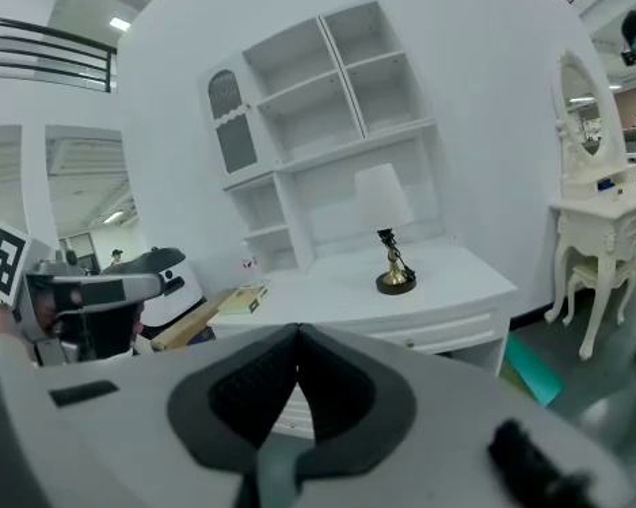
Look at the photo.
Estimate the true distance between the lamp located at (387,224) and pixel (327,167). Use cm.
62.7
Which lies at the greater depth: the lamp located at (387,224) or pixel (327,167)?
pixel (327,167)
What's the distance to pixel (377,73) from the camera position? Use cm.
71.5
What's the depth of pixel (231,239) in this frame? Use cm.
129.3
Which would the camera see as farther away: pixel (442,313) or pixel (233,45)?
pixel (233,45)
